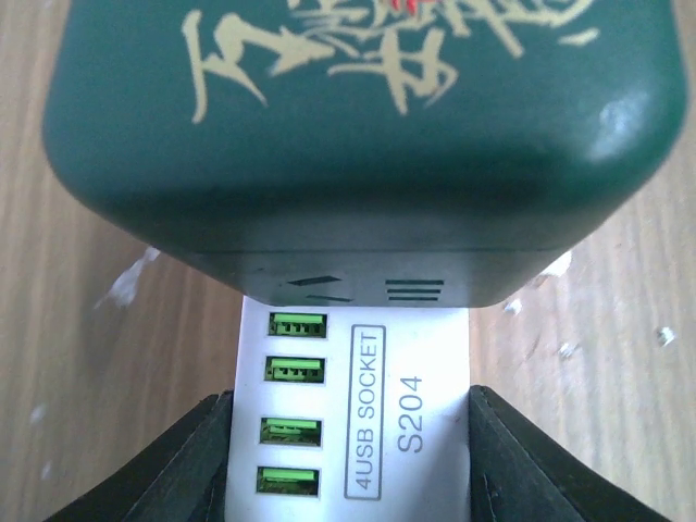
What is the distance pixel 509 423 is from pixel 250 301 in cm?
5.7

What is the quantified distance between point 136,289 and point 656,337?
0.485ft

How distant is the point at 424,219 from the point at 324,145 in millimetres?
11

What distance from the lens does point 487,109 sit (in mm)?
33

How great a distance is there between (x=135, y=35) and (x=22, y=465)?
0.127 m

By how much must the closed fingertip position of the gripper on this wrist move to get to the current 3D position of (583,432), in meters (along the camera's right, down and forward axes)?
(0.062, 0.010, 0.016)

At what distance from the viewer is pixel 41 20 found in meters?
0.148

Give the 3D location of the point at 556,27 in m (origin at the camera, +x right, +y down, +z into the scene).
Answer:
(0.017, -0.019, 0.034)

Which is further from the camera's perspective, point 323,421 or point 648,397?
point 648,397

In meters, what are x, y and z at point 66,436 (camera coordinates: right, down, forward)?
(-0.077, 0.047, 0.116)

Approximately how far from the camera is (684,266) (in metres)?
0.121

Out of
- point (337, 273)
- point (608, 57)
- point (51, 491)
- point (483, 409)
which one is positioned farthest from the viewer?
point (51, 491)

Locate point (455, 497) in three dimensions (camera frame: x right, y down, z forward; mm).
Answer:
(22, 46, 84)

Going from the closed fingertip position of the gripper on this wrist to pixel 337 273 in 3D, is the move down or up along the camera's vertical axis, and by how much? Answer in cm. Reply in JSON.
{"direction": "up", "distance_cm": 3.3}

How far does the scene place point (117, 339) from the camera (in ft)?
0.398

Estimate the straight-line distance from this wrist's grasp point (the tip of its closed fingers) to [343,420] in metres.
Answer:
0.010

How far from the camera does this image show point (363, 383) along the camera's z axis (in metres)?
0.087

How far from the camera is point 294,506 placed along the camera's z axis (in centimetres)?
8.4

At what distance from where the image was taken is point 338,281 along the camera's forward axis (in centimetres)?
6.6

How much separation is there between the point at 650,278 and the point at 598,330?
22 mm

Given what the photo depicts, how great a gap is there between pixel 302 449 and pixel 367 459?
0.013m

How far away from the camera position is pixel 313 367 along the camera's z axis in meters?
0.089

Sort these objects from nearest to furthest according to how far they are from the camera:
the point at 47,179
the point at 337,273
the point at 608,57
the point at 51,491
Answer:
the point at 608,57 → the point at 337,273 → the point at 51,491 → the point at 47,179

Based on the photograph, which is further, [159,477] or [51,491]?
[51,491]

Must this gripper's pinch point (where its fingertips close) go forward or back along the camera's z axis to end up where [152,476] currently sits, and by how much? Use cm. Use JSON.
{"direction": "back", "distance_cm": 3.5}

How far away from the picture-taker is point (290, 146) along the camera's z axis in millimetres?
35

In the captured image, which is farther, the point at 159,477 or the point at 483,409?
the point at 483,409
